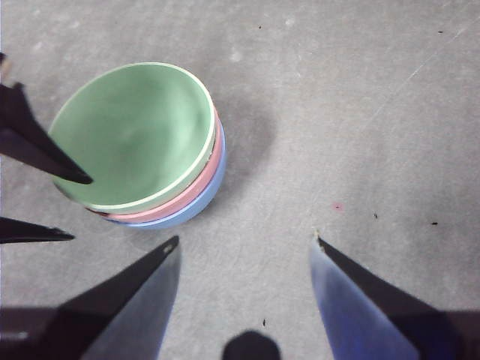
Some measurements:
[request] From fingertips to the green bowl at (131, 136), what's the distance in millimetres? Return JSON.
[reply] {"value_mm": 273}
